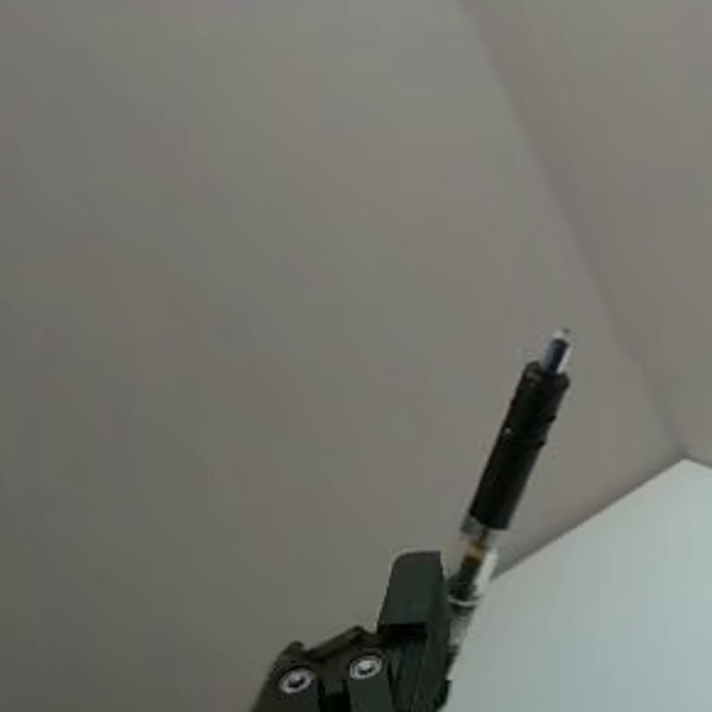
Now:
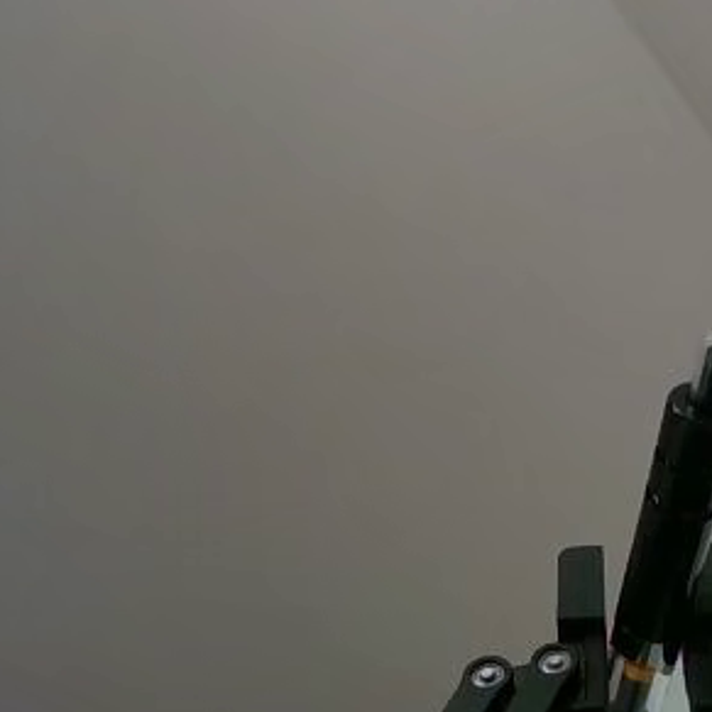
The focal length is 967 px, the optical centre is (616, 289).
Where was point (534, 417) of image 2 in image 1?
[349, 402]
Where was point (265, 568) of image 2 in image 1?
[61, 509]
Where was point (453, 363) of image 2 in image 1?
[282, 341]
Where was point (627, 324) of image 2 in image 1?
[448, 330]
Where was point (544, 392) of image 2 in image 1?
[362, 380]
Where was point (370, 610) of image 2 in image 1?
[160, 562]
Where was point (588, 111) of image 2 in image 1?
[446, 134]
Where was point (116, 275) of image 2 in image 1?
out of view
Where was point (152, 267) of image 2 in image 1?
[0, 202]
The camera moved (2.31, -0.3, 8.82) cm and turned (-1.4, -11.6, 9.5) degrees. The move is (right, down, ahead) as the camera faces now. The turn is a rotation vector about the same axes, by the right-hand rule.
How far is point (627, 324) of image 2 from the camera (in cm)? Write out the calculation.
In image 1: (448, 330)
Lens distortion: small
Corrected for the turn = (448, 330) rotated by (1.4, 11.6, -9.5) degrees = (652, 317)
Disparity in x = 652 - 627 = 25 px
Pixels from centre = 652 - 616 = 36 px
Depth = (focal length * move right - pixels from centre * move ahead) / disparity = (967 * 2.31 - 36 * 8.82) / 25 = (2233.77 - 317.52) / 25 = 1916.25 / 25 = 76.7 cm
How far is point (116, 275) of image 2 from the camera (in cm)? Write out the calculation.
In image 1: out of view, so can't triangulate
Depth ~ 66.2 cm
